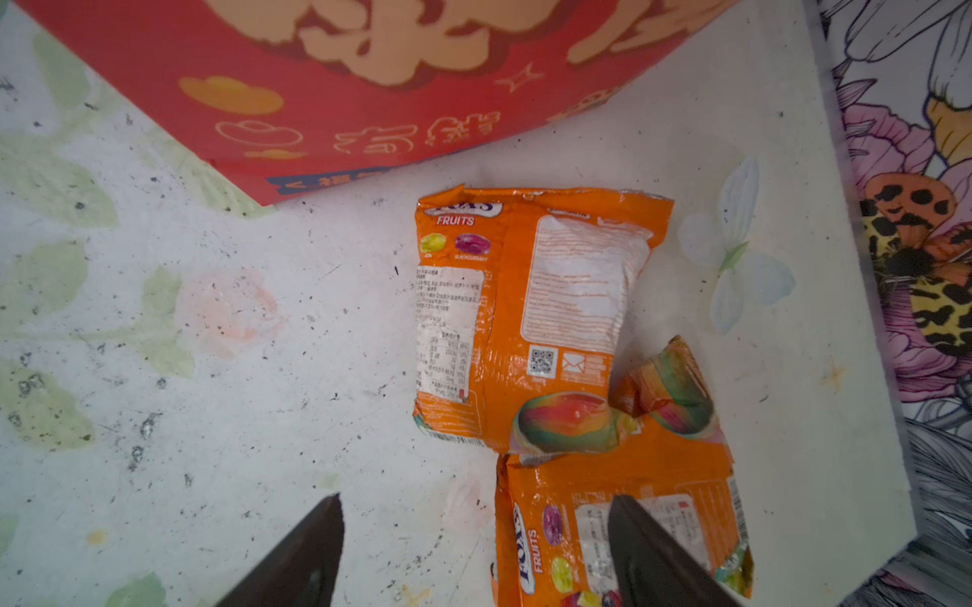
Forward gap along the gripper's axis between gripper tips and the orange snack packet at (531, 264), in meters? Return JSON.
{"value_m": 0.092}
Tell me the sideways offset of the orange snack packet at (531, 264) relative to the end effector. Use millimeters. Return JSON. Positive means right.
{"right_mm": 28}
